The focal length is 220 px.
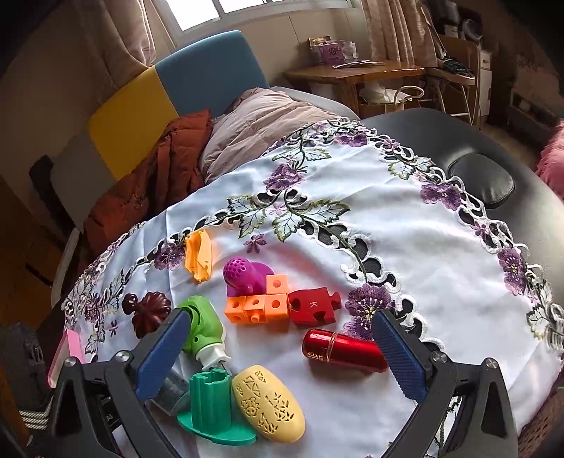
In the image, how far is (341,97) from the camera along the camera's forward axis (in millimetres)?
654

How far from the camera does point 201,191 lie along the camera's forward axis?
373 mm

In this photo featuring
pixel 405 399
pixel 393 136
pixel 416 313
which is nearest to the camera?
pixel 405 399

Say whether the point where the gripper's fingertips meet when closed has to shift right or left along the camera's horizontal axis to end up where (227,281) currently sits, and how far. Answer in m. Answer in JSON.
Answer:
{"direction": "left", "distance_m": 0.052}

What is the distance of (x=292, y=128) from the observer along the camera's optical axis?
0.43 meters

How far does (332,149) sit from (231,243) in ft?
0.74

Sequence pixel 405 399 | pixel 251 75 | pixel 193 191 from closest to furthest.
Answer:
pixel 405 399 < pixel 193 191 < pixel 251 75

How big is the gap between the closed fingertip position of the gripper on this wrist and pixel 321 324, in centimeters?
7.1

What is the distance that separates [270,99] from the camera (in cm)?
49.7

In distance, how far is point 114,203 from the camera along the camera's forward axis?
0.59m

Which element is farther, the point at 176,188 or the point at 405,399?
the point at 176,188

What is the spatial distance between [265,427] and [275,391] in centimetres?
3.2

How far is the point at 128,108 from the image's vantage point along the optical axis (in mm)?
559

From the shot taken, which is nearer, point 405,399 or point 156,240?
point 405,399

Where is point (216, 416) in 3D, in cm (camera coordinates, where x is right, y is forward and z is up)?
(-4.9, 12.3, -13.1)

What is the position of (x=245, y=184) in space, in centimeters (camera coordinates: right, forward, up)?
(-5.6, 33.8, 10.0)

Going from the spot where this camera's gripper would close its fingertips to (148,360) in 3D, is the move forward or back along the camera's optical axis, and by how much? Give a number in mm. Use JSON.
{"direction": "back", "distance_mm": 64}

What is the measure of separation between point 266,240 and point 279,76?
1112mm

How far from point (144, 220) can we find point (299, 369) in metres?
0.60

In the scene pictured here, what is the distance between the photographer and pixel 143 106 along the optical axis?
22.91 inches

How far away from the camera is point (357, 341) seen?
14.5cm

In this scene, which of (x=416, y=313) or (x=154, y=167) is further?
(x=154, y=167)

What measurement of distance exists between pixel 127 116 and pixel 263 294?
89.0cm

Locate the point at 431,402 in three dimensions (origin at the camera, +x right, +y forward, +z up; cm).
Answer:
(4.7, 4.1, -4.8)

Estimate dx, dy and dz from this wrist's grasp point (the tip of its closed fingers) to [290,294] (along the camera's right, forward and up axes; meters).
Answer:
(0.008, 0.067, -0.008)

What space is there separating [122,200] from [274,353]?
72.7 cm

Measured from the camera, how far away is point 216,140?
52.2 cm
